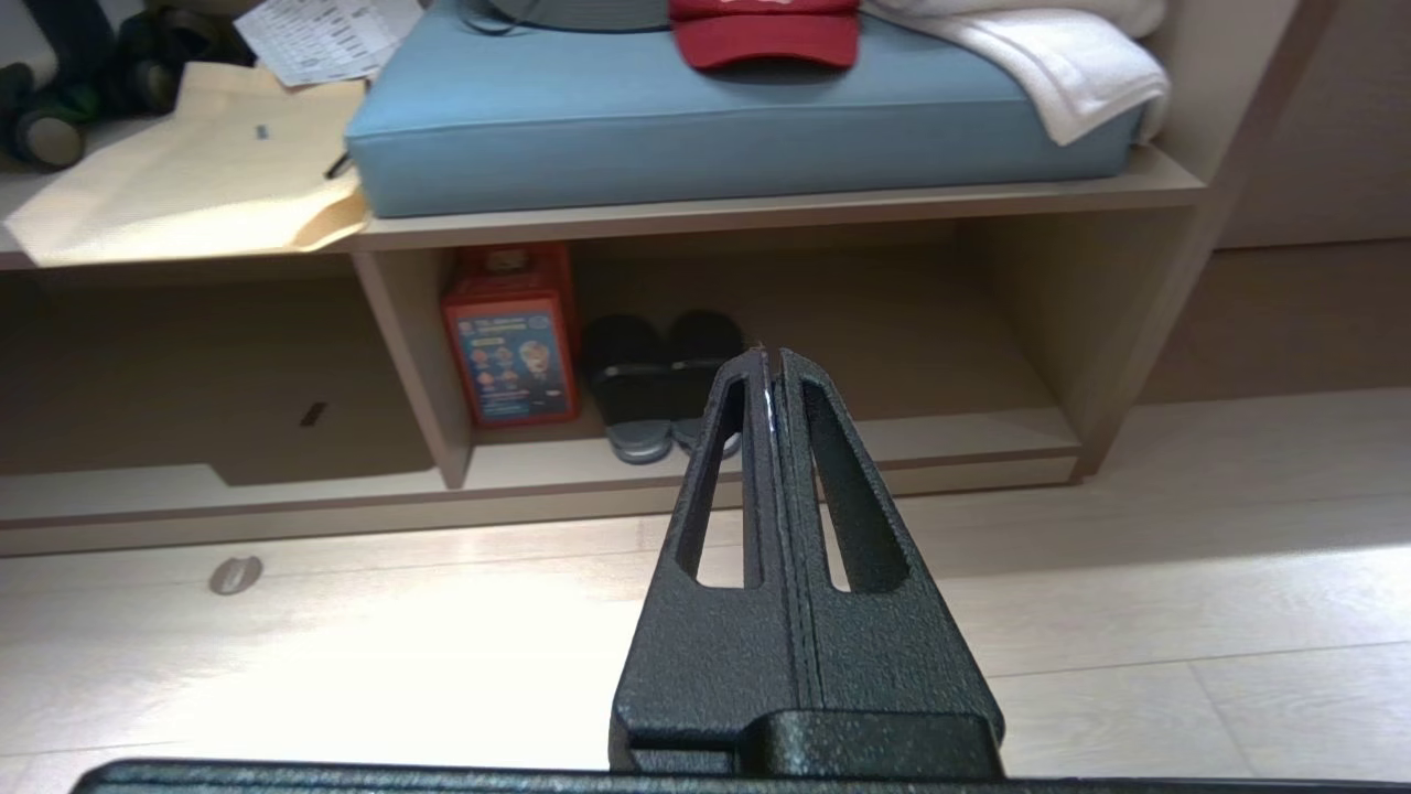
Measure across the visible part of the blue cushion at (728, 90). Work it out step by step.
Real span ≈ 57.1 cm
Opposite edges: (359, 111), (1007, 75)
Apparent span = √((1007 − 359)² + (111 − 75)²) = 649 px
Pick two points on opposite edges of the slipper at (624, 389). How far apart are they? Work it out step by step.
Real span ≈ 9.7 cm
Opposite edges: (593, 395), (666, 383)
Apparent span = √((666 − 593)² + (395 − 383)²) = 74 px
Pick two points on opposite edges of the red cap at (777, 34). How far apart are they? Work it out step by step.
Real span ≈ 17.0 cm
Opposite edges: (675, 34), (858, 34)
Apparent span = 858 − 675 = 183 px
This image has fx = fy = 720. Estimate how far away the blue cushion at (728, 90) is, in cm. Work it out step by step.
Depth = focal length × real span / apparent span = 720 × 57.1 / 649 = 63.3 cm
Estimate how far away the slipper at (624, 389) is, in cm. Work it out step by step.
Depth = focal length × real span / apparent span = 720 × 9.7 / 74 = 94.4 cm
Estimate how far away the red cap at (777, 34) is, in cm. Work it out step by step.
Depth = focal length × real span / apparent span = 720 × 17.0 / 183 = 66.9 cm
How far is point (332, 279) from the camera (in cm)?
119.6
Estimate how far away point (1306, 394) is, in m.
1.069
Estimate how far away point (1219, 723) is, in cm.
72.9
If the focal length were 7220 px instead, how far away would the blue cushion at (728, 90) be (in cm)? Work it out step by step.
Depth = focal length × real span / apparent span = 7220 × 57.1 / 649 = 635.2 cm
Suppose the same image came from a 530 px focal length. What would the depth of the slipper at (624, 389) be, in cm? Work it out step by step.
Depth = focal length × real span / apparent span = 530 × 9.7 / 74 = 69.5 cm
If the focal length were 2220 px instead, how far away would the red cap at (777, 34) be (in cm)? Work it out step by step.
Depth = focal length × real span / apparent span = 2220 × 17.0 / 183 = 206.2 cm
